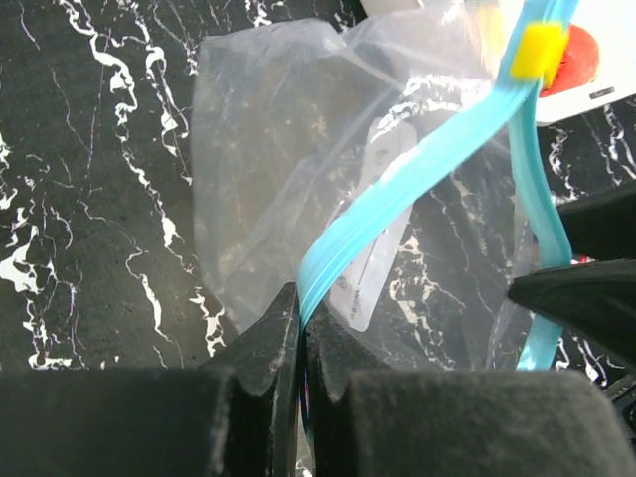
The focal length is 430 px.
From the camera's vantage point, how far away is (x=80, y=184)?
378 mm

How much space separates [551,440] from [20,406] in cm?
3.9

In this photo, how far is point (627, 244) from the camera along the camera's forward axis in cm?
20.4

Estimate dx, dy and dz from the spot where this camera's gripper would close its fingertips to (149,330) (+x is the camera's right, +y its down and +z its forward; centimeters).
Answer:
(-14.0, 5.9, 21.7)

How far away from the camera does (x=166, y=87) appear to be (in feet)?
1.39

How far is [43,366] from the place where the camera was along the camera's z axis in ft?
1.10

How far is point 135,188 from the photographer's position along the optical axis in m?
0.39

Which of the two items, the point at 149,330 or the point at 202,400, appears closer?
the point at 202,400

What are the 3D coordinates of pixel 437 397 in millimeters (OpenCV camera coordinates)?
(10, 13, 34)

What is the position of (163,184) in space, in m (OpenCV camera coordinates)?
(-0.145, -0.051, 0.400)

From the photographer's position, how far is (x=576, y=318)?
176 mm

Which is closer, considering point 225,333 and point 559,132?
point 225,333

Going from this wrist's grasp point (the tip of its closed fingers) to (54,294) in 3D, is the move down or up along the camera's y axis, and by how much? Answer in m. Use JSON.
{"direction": "down", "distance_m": 0.027}

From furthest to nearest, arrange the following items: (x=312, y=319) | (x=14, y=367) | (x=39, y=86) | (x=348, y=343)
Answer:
(x=39, y=86) → (x=14, y=367) → (x=312, y=319) → (x=348, y=343)

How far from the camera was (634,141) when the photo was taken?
23.72 inches

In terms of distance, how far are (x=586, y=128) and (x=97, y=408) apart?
68.5 cm

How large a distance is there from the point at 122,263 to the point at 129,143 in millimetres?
115

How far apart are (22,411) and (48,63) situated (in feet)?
1.53

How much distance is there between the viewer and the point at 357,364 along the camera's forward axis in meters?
0.08

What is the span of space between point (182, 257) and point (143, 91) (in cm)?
17.0

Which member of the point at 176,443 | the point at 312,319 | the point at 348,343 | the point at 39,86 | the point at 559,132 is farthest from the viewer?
the point at 559,132

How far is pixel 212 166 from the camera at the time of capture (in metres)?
0.41

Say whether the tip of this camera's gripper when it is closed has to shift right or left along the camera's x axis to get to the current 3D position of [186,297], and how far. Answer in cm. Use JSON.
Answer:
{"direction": "left", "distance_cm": 11.3}

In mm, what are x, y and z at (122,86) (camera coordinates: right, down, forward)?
(-189, -147, 411)

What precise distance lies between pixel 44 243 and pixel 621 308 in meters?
0.40

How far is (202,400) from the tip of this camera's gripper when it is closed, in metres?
0.11

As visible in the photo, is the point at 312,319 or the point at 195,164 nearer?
the point at 312,319
